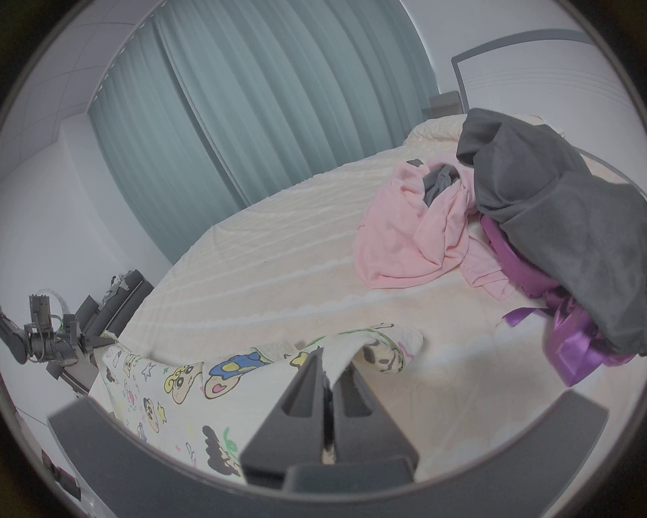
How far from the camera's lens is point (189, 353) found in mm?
226

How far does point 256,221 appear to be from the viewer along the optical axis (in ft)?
2.21

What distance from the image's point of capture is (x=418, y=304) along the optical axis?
0.16 metres

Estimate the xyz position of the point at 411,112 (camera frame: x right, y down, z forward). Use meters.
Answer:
(0.655, -1.083, 0.964)

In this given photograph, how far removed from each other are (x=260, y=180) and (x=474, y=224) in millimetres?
1400

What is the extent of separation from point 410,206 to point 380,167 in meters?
0.50

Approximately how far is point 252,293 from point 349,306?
181 mm

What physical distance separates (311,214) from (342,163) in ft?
3.01

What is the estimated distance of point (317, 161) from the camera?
3.799ft

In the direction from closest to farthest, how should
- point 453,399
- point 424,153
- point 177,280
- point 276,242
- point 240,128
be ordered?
point 453,399, point 276,242, point 424,153, point 177,280, point 240,128

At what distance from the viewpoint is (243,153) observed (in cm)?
113.8

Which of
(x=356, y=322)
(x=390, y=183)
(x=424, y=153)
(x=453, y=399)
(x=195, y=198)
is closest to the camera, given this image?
(x=453, y=399)

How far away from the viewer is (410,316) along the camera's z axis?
153 millimetres

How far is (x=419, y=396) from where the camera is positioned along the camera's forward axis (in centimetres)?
9.8

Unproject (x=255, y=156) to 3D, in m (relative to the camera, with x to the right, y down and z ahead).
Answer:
(-0.512, -0.780, 1.152)

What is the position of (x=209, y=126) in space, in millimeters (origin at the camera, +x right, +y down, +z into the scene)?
(-887, -1036, 1000)

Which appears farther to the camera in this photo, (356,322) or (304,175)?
(304,175)

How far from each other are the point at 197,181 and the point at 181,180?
7.69 inches

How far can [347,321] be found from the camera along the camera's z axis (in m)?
0.18

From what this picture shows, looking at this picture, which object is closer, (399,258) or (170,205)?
(399,258)

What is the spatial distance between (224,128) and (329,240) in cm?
141.2

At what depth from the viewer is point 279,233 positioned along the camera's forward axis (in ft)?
1.50

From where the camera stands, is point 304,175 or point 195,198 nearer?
point 304,175
